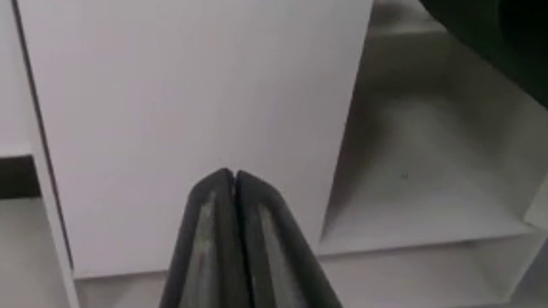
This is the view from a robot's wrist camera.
[request] Looking at this photo, what's the depth of the surface at (273, 43) in mm? Format: JSON
[reply] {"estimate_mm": 382}
[request] Estimate the camera's range to the surface at (106, 44). I need it in mm. Format: JSON
[reply] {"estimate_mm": 360}
[request] Distance of the surface at (77, 251) from the lens in mm? Format: JSON
[reply] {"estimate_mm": 444}
